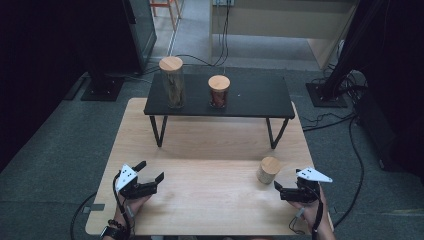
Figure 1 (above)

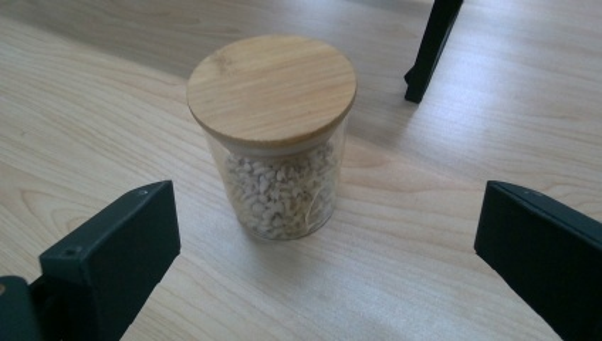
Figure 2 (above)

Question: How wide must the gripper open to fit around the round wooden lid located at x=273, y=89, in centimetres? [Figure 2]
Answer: about 7.0 centimetres

